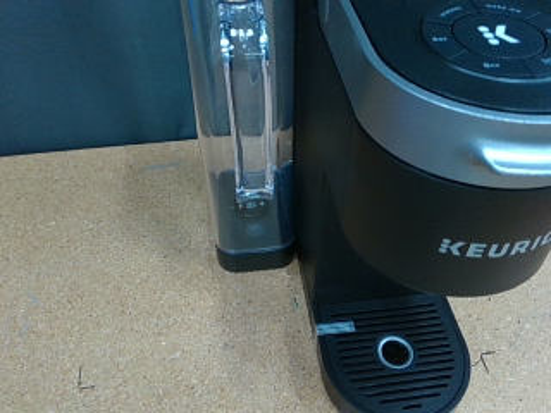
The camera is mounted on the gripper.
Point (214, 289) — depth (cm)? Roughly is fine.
50
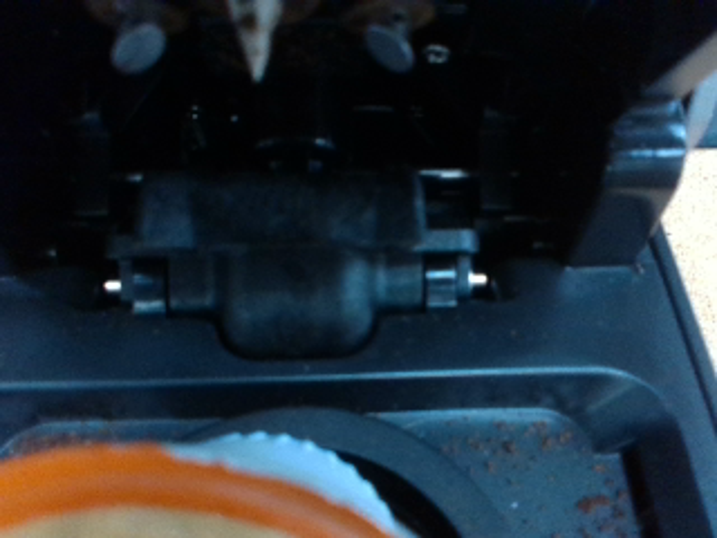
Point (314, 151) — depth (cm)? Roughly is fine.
10
